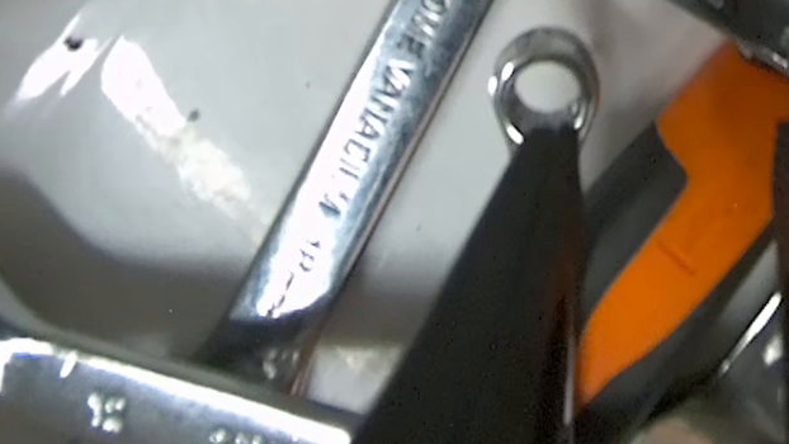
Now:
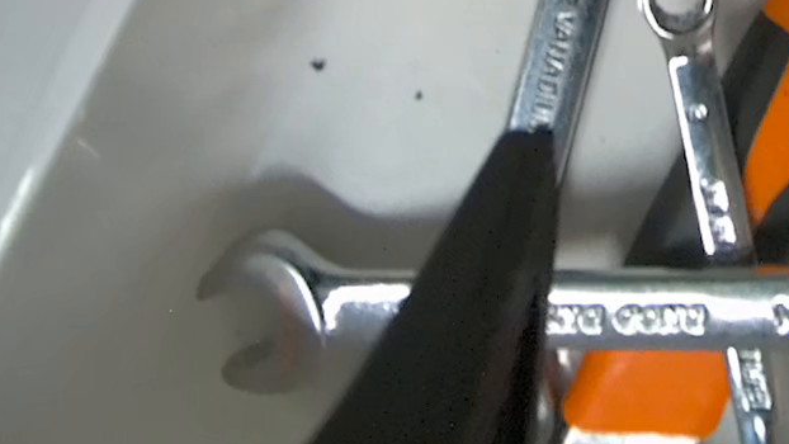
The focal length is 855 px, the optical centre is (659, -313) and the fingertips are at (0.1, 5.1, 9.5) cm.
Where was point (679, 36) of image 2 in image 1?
[533, 139]
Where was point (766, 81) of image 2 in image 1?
[639, 222]
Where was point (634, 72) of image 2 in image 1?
[473, 161]
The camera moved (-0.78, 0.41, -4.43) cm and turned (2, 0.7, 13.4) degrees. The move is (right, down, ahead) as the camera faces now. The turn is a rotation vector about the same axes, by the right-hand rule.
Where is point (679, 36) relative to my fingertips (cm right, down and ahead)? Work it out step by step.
Same point in image 1: (533, 139)
Lens distortion: small
Without the rotation = (533, 139) rotated by (-2, -0.7, -13.4) degrees = (634, 197)
Shift in y = 197 - 36 = 161 px
Pixels from centre = 197 - (-313) = 510 px
Depth = (focal length * move down - pixels from centre * move ahead) / shift = (855 * 0.41 - 510 * (-4.43)) / 161 = (350.55 - (-2259.3)) / 161 = 2609.85 / 161 = 16.2 cm
Right of the camera: about 0.4 cm
Down from the camera: about 6.2 cm
Offset = (right, down, depth) - fingertips = (0.4, 6.2, 16.2) - (0.1, 5.1, 9.5) = (0.3, 1.1, 6.7) cm
Between the fingers? no
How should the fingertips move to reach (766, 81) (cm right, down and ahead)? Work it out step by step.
Same point in image 1: (639, 222)
Lens distortion: small
Without the rotation = (639, 222) rotated by (-2, -0.7, -13.4) degrees = (759, 255)
Shift in y = 255 - 81 = 174 px
Pixels from centre = 255 - (-313) = 568 px
Depth = (focal length * move down - pixels from centre * move ahead) / shift = (855 * 0.41 - 568 * (-4.43)) / 174 = (350.55 - (-2516.24)) / 174 = 2866.79 / 174 = 16.5 cm
Right of the camera: about 2.1 cm
Down from the camera: about 7.1 cm
Offset = (right, down, depth) - fingertips = (2.1, 7.1, 16.5) - (0.1, 5.1, 9.5) = (2.0, 2.0, 7.0) cm
Between the fingers? no
